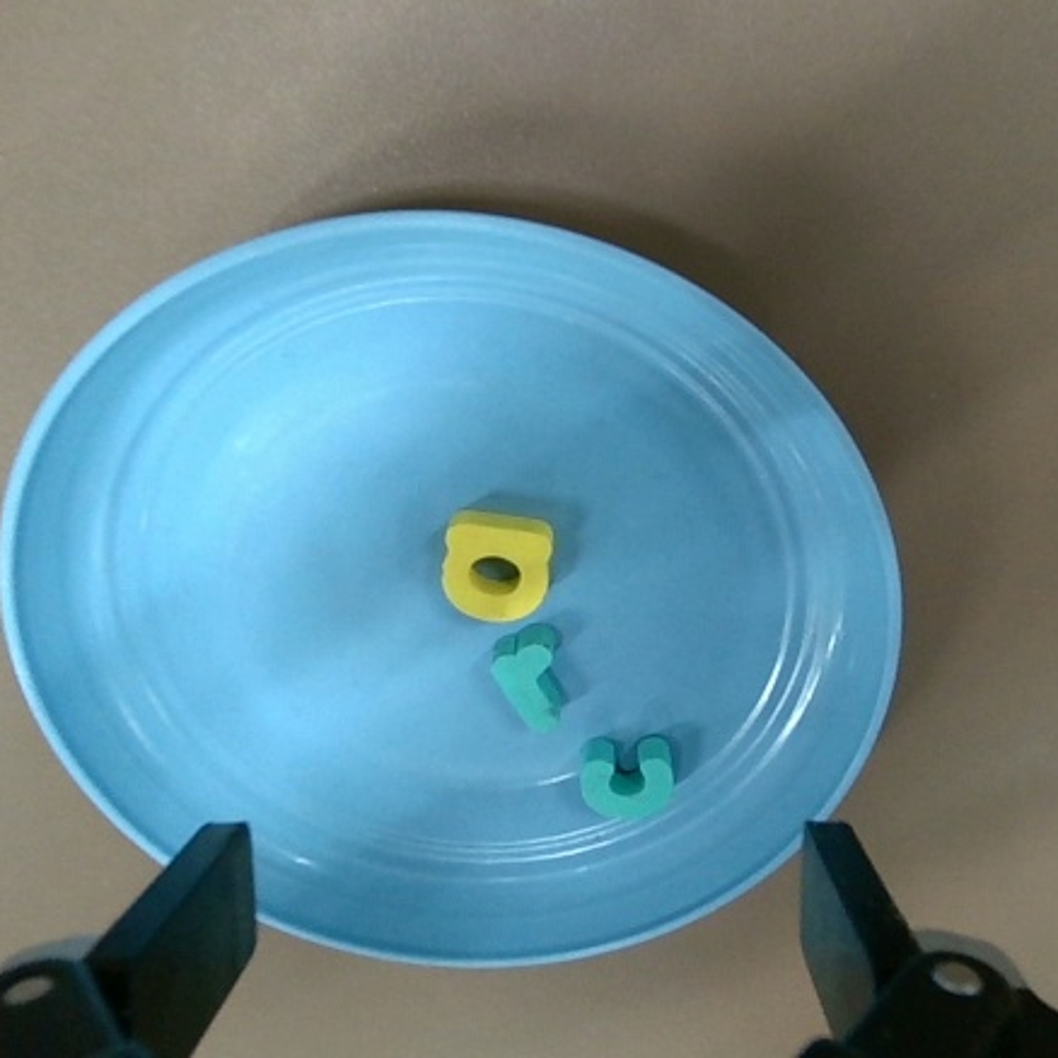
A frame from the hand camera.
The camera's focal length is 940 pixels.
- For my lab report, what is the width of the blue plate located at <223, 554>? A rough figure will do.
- 193 mm
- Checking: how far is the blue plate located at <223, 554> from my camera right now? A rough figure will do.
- 219 mm
